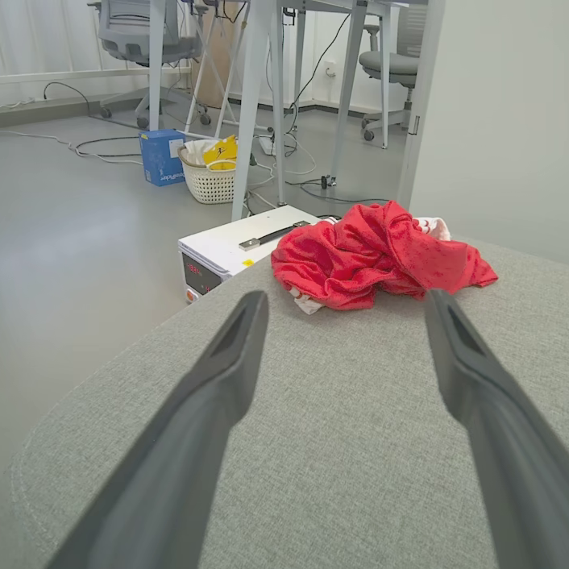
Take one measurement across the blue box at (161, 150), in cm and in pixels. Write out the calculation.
True span ~ 21.0 cm
Edge pixels: (161, 130), (162, 185)
Span in pixels = sqrt((162 - 161)**2 + (185 - 130)**2) = 55 px
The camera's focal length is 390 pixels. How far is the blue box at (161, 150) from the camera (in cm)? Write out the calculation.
Depth = focal length * true span / span in pixels = 390 * 21.0 / 55 = 148.9 cm
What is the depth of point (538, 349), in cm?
31.7
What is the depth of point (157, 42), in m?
1.445
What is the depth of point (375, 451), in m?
0.242
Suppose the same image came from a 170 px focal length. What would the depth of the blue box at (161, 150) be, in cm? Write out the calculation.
Depth = focal length * true span / span in pixels = 170 * 21.0 / 55 = 64.9 cm
